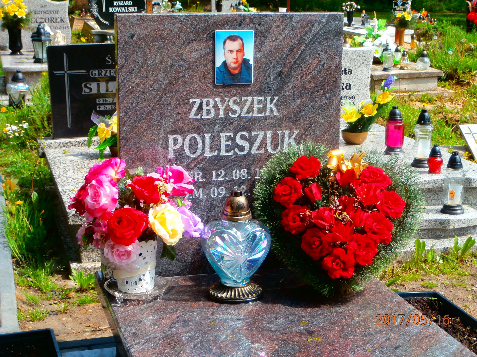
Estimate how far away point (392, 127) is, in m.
4.722
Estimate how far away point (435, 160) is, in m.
4.728
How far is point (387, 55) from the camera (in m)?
10.223
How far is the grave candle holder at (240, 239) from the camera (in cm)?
257.4
